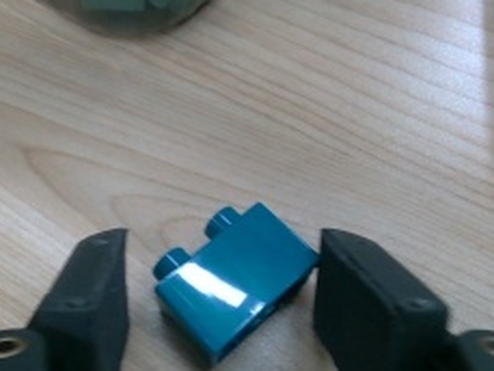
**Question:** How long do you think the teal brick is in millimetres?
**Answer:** About 30 millimetres.

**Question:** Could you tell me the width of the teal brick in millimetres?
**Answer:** About 18 millimetres.

